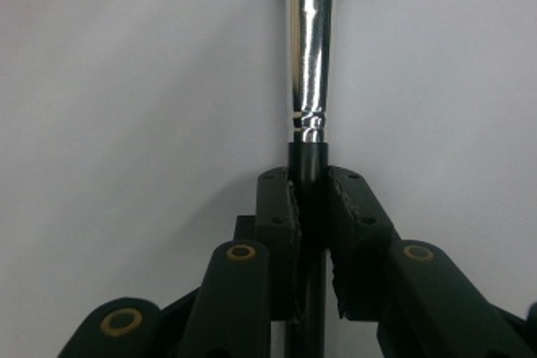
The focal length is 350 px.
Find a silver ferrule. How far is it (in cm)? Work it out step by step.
Location: (304, 81)
Endpoints: (287, 59), (329, 63)
Span in pixels = √((329 - 287)² + (63 - 59)²) = 42 px
Actual span ≈ 1.1 cm
Depth = focal length × actual span / span in pixels = 350 × 1.1 / 42 = 9.2 cm
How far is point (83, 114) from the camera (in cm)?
11.6
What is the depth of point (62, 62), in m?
0.116
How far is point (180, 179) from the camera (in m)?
0.115
